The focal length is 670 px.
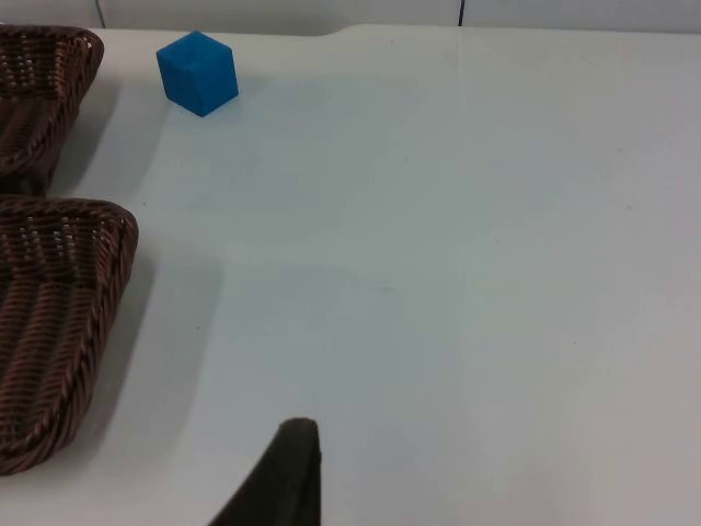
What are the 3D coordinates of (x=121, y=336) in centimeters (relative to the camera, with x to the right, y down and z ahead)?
(-15.9, 3.9, 46.7)

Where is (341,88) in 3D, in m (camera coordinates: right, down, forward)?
(-0.008, -0.191, 0.659)

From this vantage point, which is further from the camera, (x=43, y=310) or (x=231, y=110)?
(x=231, y=110)

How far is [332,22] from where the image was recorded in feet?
2.424

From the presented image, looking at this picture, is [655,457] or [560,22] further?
[560,22]

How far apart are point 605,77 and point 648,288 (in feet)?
0.902

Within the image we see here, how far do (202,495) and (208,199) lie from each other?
0.254 metres

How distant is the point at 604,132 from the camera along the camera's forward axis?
0.614 metres

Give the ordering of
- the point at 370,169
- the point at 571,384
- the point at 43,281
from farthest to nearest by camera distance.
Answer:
the point at 370,169, the point at 43,281, the point at 571,384

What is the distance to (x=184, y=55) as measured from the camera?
604 mm

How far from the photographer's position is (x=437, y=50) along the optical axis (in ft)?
2.302

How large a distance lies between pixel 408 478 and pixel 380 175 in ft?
0.896

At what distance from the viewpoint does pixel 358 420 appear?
0.426m

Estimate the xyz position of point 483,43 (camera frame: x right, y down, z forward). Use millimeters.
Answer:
(142, -252, 710)

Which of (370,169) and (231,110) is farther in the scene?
(231,110)

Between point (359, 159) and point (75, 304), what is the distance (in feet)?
0.868

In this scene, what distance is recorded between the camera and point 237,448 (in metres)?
0.413

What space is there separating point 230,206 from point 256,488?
478 mm

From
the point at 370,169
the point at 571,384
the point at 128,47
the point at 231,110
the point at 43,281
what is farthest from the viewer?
the point at 128,47

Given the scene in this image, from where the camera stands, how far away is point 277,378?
1.461 feet

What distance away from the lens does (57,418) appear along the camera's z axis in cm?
36.2

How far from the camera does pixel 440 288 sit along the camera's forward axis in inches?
19.51

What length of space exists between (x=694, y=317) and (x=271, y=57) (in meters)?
0.467
